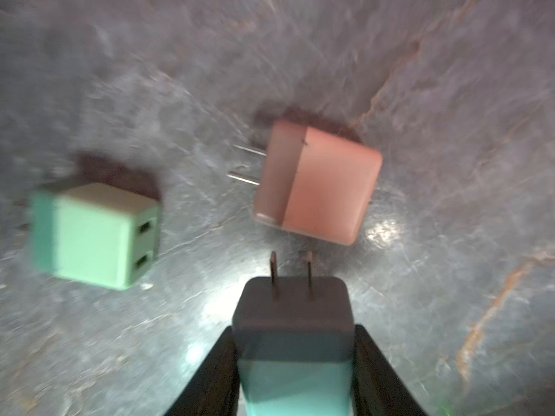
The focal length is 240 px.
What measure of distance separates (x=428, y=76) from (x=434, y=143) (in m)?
0.028

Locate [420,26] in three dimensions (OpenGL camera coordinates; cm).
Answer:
(6.3, 7.4, -9.9)

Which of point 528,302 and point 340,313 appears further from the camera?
point 528,302

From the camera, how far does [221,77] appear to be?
114 millimetres

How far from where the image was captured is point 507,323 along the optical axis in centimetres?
12.7

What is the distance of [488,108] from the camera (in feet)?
0.338

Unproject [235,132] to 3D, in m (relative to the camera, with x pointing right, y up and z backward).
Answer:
(-0.020, 0.035, -0.120)

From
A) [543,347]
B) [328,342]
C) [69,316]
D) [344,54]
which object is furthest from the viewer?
[69,316]

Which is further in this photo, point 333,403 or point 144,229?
point 144,229

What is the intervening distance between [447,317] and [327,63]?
0.467 ft

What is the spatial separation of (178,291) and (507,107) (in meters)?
0.192

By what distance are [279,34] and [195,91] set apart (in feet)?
0.153

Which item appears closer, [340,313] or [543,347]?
[340,313]

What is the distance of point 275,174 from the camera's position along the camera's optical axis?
96mm

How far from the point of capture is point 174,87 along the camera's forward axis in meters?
0.118

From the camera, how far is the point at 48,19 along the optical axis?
0.386ft

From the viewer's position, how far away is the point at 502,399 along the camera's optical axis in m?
0.139

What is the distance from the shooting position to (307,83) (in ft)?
0.362

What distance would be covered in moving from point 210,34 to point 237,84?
0.075ft

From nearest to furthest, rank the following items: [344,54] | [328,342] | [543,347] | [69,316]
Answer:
1. [328,342]
2. [344,54]
3. [543,347]
4. [69,316]

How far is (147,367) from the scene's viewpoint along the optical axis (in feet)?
0.536

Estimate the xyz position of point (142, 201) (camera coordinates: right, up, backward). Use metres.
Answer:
(-0.067, 0.003, -0.124)

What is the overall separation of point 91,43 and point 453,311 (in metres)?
0.227
